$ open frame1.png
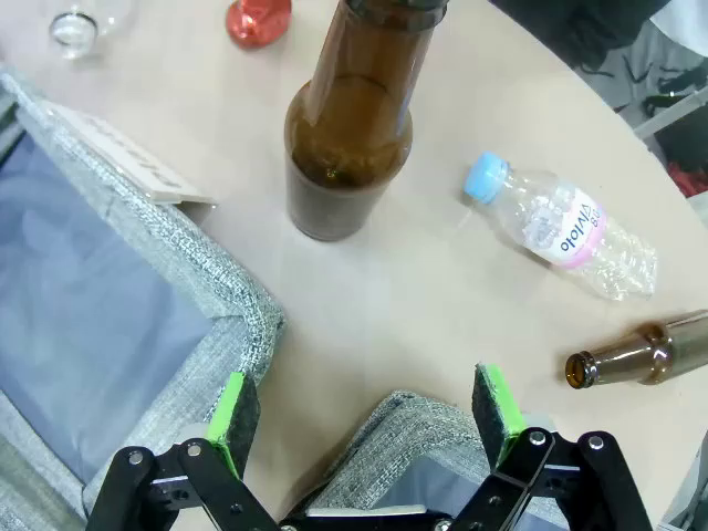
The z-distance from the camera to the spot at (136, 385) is 23 cm.
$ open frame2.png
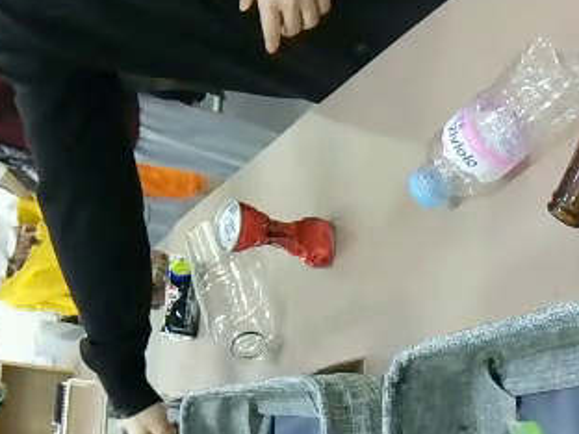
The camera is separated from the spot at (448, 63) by 58 cm.
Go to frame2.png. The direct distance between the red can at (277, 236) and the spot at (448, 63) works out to 24 cm.
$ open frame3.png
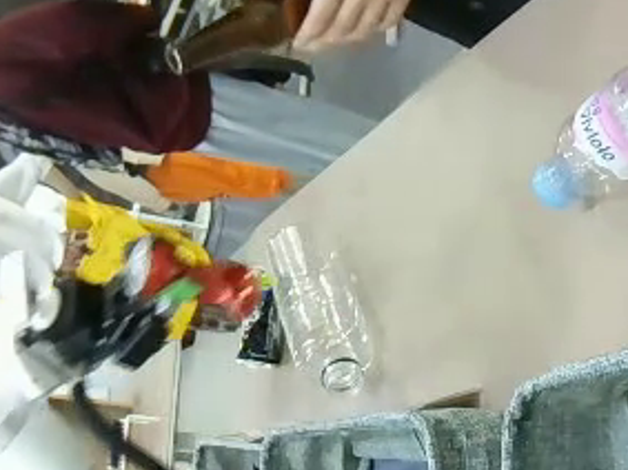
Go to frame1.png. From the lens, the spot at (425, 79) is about 29 cm away.
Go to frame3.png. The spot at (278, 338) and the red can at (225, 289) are 28 cm apart.
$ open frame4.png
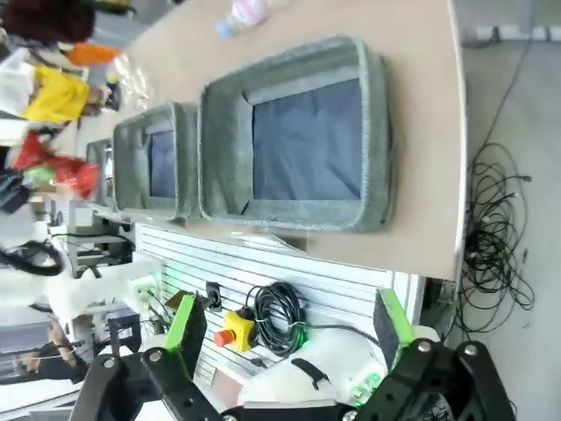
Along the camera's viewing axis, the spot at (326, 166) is 44 cm out.
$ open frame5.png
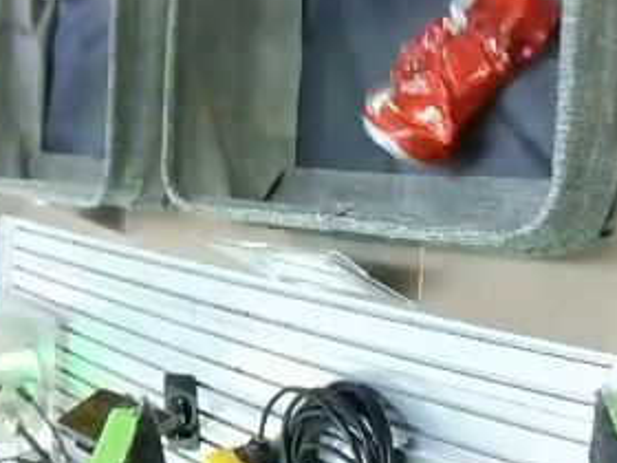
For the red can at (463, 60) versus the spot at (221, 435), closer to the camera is the red can at (463, 60).
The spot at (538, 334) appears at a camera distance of 42 cm.
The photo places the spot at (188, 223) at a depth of 64 cm.
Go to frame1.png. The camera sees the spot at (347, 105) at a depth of 13 cm.
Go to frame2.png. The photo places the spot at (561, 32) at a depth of 46 cm.
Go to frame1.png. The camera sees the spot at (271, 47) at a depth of 27 cm.
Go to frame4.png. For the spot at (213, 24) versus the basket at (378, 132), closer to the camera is the basket at (378, 132).
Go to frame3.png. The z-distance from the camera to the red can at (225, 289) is 79 cm.
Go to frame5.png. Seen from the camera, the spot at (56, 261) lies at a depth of 110 cm.
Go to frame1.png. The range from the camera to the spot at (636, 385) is 28 cm.
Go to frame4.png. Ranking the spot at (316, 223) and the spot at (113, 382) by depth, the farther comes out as the spot at (316, 223).
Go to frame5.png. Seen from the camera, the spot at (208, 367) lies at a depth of 85 cm.
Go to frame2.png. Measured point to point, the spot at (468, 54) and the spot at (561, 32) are 11 cm apart.
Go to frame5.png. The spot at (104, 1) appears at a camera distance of 73 cm.
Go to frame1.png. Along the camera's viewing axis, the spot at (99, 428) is 22 cm out.
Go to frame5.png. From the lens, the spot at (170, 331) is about 90 cm away.
